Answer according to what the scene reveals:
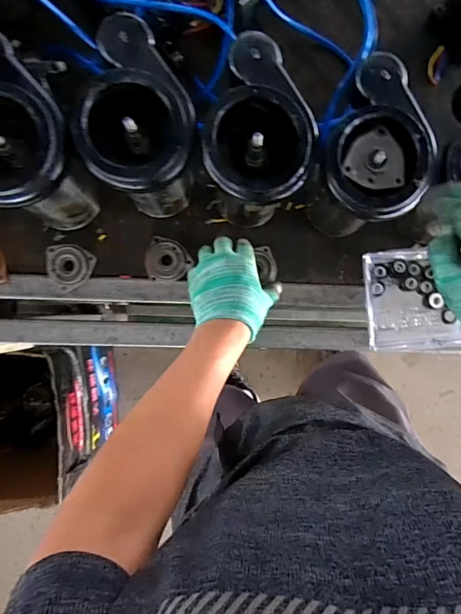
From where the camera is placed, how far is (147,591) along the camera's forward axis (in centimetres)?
24.8

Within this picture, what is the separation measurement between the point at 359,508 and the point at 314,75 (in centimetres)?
58.1

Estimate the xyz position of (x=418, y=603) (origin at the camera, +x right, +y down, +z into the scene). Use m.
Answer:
(0.106, 0.167, 0.197)

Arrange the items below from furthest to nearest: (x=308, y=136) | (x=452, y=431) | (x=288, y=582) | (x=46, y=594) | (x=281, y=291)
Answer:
(x=452, y=431) → (x=281, y=291) → (x=308, y=136) → (x=46, y=594) → (x=288, y=582)

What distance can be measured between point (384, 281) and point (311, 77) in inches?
12.60

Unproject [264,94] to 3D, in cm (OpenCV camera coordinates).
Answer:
(3.8, -21.6, 40.6)

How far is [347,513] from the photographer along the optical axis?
282 mm

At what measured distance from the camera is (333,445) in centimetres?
35.5

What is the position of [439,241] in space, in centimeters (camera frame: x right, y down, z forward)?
(19.0, -5.9, 33.5)

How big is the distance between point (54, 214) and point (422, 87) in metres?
0.56

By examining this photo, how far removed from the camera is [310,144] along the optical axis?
1.340ft

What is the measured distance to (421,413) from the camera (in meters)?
1.36

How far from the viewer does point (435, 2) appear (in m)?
0.58

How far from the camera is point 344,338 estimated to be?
0.59 metres

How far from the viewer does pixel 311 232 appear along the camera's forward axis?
590 millimetres

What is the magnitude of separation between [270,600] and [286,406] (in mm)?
266

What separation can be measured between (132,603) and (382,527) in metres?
0.18

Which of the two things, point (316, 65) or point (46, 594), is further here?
point (316, 65)

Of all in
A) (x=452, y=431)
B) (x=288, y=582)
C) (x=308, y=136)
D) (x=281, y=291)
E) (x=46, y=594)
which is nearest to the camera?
(x=288, y=582)

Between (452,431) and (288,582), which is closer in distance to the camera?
(288,582)

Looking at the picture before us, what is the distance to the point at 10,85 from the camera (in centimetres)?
41.9

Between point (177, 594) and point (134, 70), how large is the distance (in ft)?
1.51

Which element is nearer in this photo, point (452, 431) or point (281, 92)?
point (281, 92)
